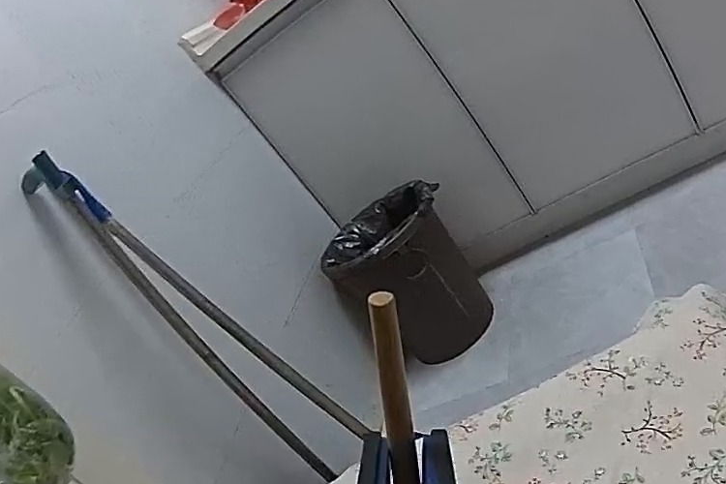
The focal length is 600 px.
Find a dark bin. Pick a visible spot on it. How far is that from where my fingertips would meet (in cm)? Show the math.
Where the fingertips would meet: at (412, 468), depth ≈ 12.9 cm
Dark bin: at (398, 247), depth ≈ 107.4 cm
Ahead = object depth - fingertip depth = 107.4 - 12.9 = 94.5 cm
Right of the fingertips ≈ -1.7 cm
Down from the fingertips ≈ -13.9 cm
Straight-line distance = √(ahead² + right² + down²) = √(94.5² + (-1.7)² + (-13.9)²) = 95.5 cm
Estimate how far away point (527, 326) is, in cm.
115.9
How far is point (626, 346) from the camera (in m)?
0.55
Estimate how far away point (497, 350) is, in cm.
115.9
